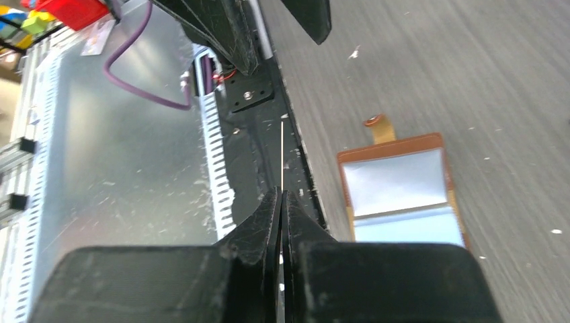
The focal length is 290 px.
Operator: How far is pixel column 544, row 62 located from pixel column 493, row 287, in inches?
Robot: about 9.0 in
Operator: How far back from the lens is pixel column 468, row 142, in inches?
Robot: about 11.5 in
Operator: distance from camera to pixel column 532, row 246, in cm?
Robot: about 24.9 cm
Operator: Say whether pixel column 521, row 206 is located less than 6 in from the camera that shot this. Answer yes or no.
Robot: no
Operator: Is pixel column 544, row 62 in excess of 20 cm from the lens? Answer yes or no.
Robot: yes
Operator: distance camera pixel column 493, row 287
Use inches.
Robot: about 9.8 in
